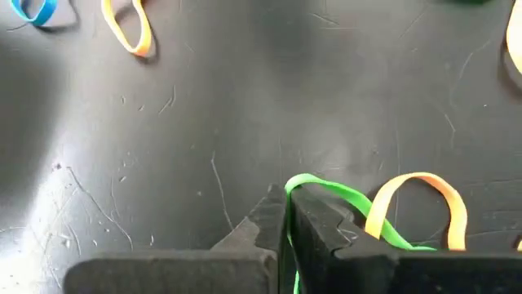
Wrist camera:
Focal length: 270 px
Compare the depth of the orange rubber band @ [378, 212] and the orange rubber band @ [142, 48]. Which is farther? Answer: The orange rubber band @ [142, 48].
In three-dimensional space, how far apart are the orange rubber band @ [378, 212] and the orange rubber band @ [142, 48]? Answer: 16.3 centimetres.
